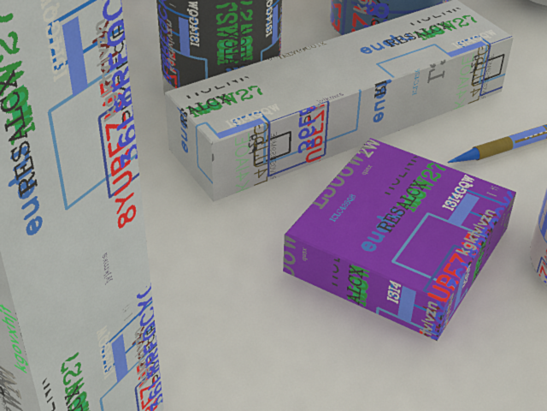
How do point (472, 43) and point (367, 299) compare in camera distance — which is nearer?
point (367, 299)

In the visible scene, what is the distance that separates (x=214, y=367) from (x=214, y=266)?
59 mm

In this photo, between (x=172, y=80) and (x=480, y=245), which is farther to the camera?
(x=172, y=80)

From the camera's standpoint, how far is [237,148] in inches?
17.50

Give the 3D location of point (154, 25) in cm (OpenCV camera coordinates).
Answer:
(-7.7, -11.6, 58.6)

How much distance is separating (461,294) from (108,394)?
0.164m

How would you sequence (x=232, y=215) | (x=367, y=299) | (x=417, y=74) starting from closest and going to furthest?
(x=367, y=299)
(x=232, y=215)
(x=417, y=74)

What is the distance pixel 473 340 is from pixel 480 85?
182mm

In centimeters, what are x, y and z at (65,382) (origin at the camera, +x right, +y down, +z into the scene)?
(-6.7, 5.7, 29.4)

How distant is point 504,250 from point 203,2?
19.3cm

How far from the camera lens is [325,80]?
1.555 ft

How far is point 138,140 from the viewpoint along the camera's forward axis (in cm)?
49.5

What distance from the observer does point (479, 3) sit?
2.016 ft

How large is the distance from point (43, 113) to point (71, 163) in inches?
0.85

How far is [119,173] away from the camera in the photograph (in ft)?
0.898

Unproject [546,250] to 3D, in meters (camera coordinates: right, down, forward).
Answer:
(0.122, 0.020, 0.407)

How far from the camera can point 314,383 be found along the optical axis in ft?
1.232

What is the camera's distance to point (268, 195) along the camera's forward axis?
1.520 feet

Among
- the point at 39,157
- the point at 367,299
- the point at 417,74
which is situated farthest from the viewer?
the point at 417,74

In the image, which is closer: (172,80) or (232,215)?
(232,215)

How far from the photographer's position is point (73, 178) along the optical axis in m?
0.256

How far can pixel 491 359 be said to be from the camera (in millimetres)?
387

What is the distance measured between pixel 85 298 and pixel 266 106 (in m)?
0.196
